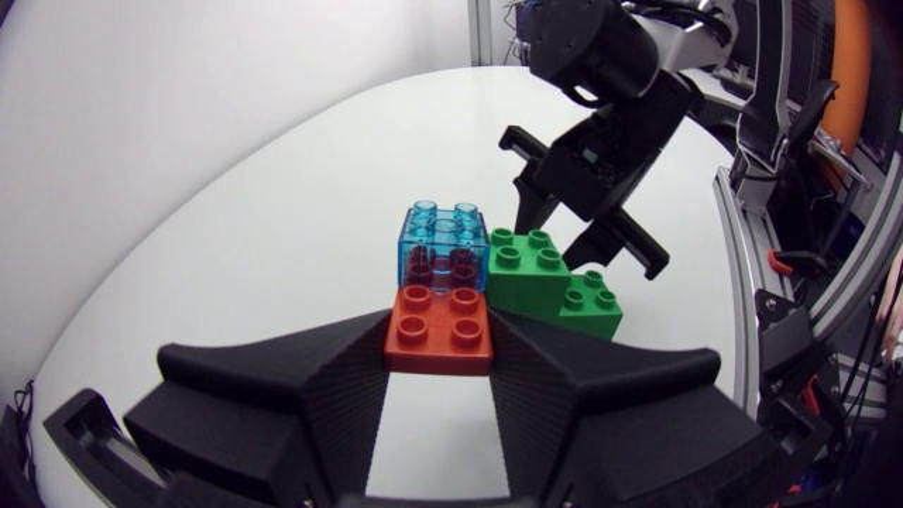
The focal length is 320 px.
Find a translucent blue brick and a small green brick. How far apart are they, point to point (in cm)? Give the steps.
Translucent blue brick: at (443, 240), depth ≈ 11.1 cm
Small green brick: at (528, 281), depth ≈ 11.1 cm
Gap across the image ≈ 3.4 cm
Depth gap = 11.1 - 11.1 = 0.0 cm
Total distance = √(gap across the image² + depth gap²) = √(3.4² + 0.0²) = 3.4 cm
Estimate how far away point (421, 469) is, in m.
0.181
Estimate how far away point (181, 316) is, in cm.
29.4
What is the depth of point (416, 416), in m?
0.213
